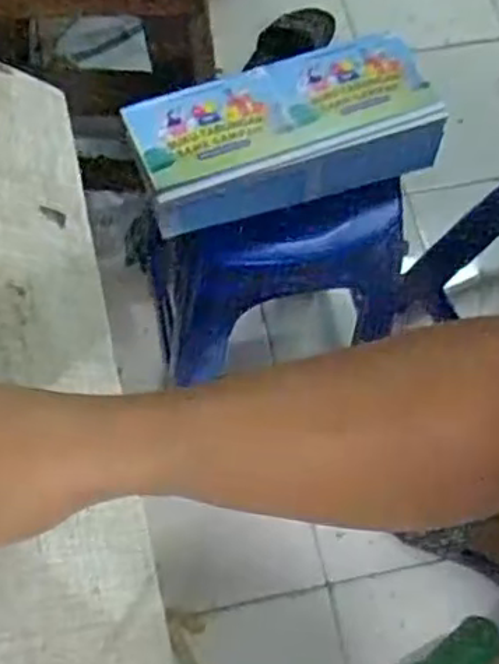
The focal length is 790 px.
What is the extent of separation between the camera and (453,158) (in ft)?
4.655

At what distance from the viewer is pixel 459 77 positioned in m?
1.477

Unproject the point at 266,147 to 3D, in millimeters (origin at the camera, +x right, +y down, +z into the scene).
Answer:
(16, -178, 758)

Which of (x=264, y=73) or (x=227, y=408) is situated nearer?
(x=227, y=408)

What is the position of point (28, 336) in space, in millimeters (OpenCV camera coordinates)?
(-132, 2, 470)

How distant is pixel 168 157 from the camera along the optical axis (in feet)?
2.443

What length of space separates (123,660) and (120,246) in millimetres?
926

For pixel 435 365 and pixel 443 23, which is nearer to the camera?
pixel 435 365

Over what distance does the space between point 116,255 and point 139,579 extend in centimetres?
87.4

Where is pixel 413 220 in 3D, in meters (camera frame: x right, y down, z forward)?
(0.285, -0.195, 1.380)

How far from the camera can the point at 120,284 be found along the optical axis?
127.3 cm

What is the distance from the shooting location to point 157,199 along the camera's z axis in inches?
29.24

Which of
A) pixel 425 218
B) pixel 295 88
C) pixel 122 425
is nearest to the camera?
pixel 122 425

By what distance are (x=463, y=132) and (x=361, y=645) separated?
880 mm

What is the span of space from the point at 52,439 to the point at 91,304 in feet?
0.698

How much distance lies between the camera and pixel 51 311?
494mm

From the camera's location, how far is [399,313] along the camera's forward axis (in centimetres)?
106.1

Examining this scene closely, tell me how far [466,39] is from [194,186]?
0.990 meters

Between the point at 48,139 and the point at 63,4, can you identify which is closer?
the point at 48,139

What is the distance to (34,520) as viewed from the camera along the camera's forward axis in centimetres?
32.2

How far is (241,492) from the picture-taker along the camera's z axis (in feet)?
1.154

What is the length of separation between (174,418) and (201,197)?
0.457 m

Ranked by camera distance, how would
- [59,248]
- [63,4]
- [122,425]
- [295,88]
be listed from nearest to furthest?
[122,425], [59,248], [295,88], [63,4]
